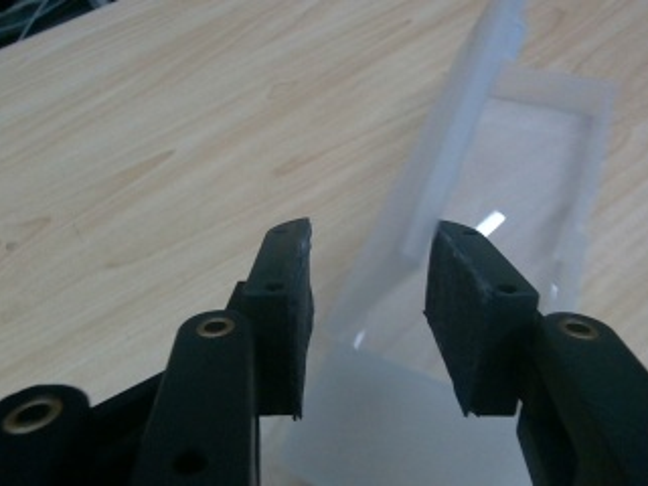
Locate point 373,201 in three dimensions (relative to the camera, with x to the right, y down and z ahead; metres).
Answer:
(0.024, -0.020, 0.210)

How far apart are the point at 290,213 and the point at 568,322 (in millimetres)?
154

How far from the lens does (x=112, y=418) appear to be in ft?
0.211

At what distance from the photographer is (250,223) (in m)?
0.211

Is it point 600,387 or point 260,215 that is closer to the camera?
point 600,387

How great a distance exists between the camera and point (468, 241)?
0.094 meters

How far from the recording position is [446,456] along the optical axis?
0.479ft

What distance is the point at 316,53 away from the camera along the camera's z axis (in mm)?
281

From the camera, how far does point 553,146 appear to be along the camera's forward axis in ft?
0.704

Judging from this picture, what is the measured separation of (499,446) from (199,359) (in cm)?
12.2

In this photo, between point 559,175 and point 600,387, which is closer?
point 600,387

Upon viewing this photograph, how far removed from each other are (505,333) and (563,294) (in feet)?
0.385

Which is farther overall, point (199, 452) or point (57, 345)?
point (57, 345)

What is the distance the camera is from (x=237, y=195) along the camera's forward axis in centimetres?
22.3

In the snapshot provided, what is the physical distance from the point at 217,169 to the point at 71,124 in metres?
0.111

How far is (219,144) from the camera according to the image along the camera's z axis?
0.803ft

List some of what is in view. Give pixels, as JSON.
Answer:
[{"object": "box", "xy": [468, 152]}]

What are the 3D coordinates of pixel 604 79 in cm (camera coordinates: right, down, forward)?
(15.3, -8.9, 23.6)
